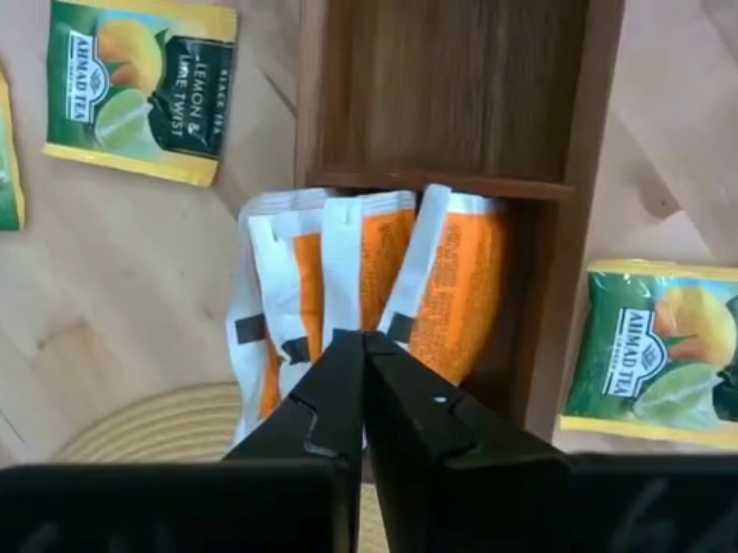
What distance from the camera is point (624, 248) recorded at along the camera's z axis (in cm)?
17.9

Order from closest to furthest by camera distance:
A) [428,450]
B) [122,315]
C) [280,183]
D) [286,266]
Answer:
[428,450], [286,266], [280,183], [122,315]

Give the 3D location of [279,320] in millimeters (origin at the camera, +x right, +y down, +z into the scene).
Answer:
(-21, 10, 114)

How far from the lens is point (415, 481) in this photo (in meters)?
0.07

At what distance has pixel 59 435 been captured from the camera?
0.765 ft

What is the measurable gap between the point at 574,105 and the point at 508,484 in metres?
0.14

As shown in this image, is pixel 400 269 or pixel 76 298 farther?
pixel 76 298

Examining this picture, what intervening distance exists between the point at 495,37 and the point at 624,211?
72 mm

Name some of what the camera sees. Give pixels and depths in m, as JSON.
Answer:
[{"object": "white-and-orange sachet", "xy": [340, 271], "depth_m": 0.116}]

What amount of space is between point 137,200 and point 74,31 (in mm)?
69

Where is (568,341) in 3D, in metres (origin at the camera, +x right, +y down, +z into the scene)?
(0.069, 0.023, 0.181)

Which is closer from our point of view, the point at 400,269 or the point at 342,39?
the point at 400,269

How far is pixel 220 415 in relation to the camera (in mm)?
216

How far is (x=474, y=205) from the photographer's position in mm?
133

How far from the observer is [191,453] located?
8.78 inches

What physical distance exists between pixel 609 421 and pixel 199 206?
0.576ft

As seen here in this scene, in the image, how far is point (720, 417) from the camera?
0.19 metres

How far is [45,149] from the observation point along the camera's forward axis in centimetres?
19.5
